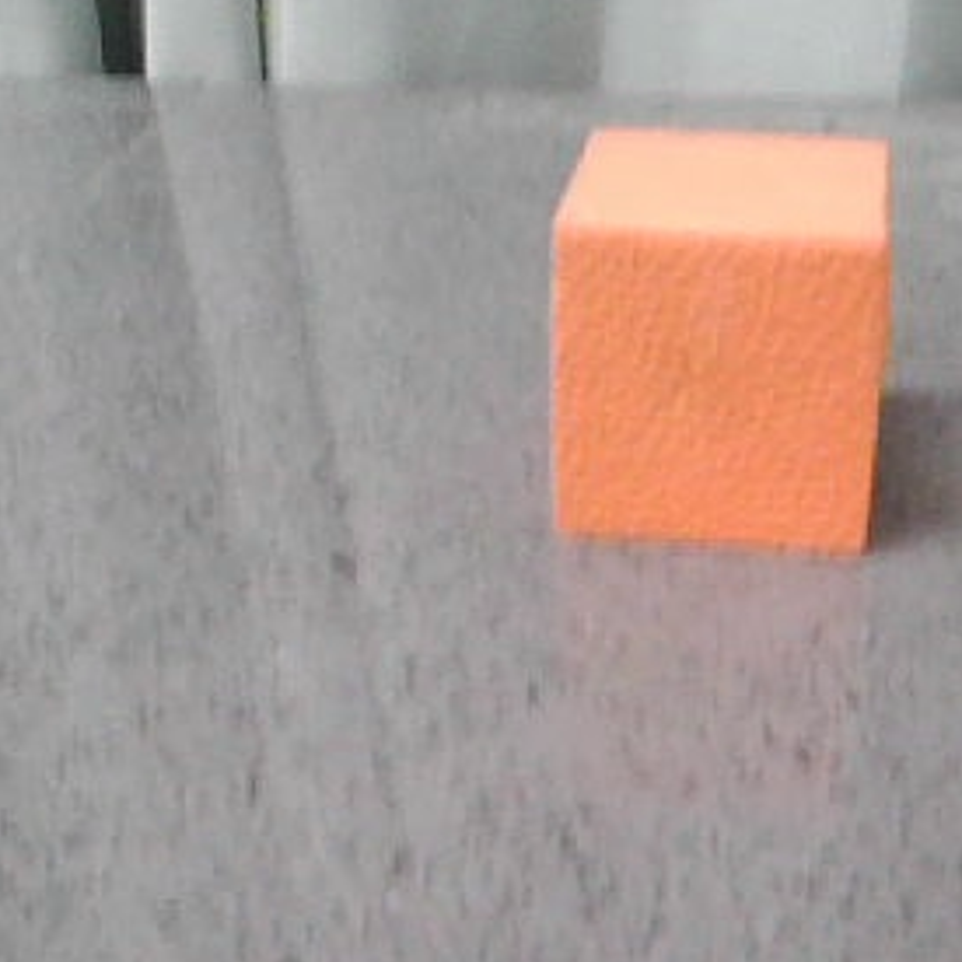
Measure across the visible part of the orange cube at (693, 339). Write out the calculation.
Real size ≈ 5.9 cm
Endpoints: (553, 334), (889, 346)
Size in pixels = √((889 − 553)² + (346 − 334)²) = 336 px
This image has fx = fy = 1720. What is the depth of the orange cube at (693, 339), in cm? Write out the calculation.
Depth = focal length × real size ÷ size in pixels = 1720 × 5.9 ÷ 336 = 30.2 cm
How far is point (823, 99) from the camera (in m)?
0.625
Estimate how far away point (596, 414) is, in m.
0.316
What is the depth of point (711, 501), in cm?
32.3
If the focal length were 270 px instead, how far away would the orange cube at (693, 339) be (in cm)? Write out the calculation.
Depth = focal length × real size ÷ size in pixels = 270 × 5.9 ÷ 336 = 4.7 cm
